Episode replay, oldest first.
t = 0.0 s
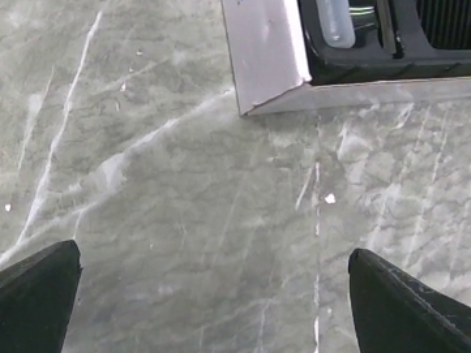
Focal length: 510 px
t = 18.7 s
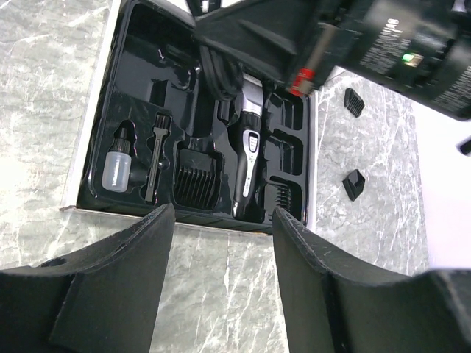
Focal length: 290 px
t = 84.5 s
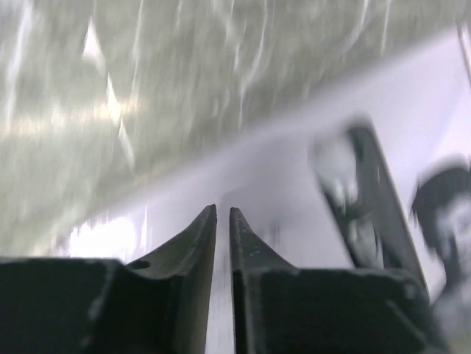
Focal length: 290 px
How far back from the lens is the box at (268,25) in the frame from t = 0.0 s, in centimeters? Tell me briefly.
Somewhere near 22.8 cm.
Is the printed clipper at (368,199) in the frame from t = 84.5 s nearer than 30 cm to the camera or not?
yes
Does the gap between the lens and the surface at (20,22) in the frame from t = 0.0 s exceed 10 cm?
yes
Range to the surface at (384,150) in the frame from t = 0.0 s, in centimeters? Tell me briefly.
The depth is 30.4 cm.
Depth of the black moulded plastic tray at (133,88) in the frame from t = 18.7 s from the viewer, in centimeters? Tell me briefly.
I'd estimate 28.8 cm.
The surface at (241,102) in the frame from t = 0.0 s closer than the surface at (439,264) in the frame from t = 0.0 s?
yes
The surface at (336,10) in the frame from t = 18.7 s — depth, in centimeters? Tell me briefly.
Around 17.1 cm.
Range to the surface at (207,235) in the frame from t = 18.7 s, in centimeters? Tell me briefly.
Depth: 33.5 cm.
